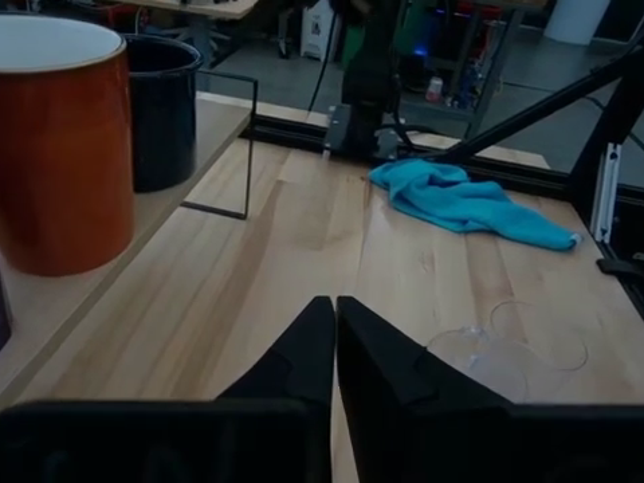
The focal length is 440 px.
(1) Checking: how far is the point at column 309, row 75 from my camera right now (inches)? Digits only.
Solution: 150.9
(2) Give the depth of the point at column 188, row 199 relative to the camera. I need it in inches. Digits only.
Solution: 23.1
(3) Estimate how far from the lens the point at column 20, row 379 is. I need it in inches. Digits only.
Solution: 7.5
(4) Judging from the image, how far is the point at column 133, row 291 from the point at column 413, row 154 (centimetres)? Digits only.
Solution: 52.9
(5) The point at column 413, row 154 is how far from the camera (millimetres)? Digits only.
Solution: 773
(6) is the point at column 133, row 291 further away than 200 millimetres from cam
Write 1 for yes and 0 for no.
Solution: 1
